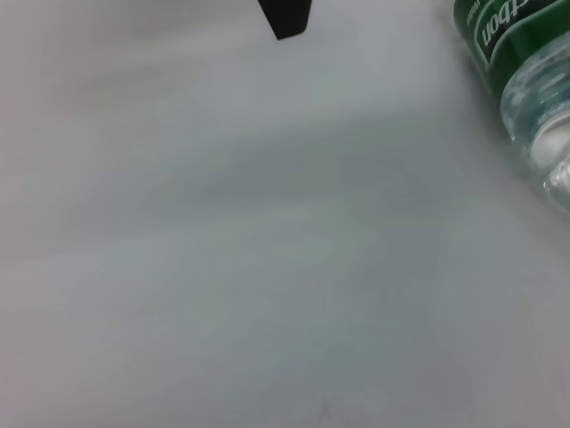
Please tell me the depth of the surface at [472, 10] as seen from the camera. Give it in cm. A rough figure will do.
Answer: Looks like 26 cm.
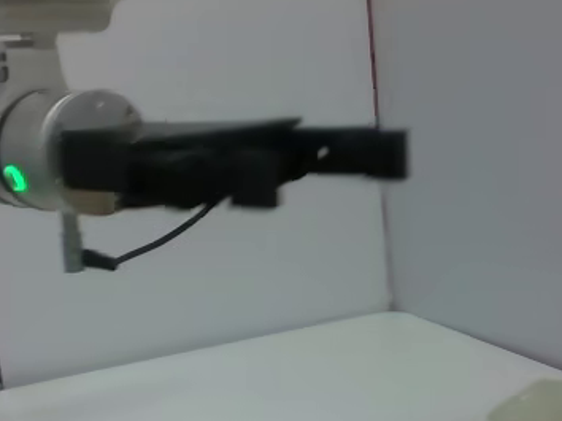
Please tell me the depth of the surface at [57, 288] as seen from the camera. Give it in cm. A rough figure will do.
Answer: Looks like 89 cm.
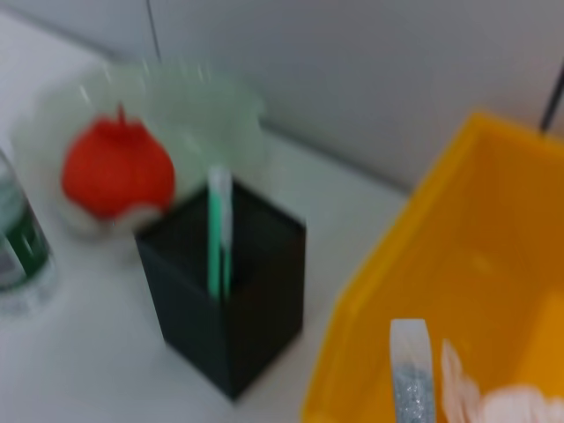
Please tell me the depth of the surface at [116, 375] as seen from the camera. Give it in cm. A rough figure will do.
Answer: Looks like 36 cm.
